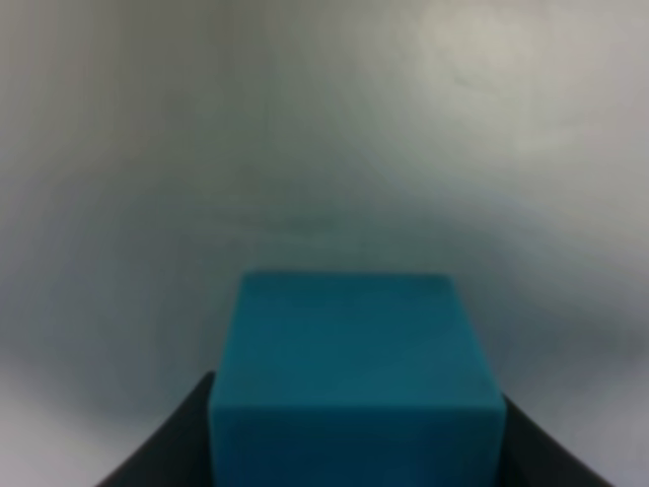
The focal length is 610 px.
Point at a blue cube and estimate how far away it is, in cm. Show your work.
Position in the image: (356, 375)
Edges: (215, 379), (493, 379)
Span in pixels = 493 - 215 = 278 px
Real span ≈ 4.3 cm
Distance = focal length × real span / span in pixels = 610 × 4.3 / 278 = 9.4 cm
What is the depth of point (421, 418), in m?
0.090
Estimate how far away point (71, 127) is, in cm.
10.3
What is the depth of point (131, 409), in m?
0.128
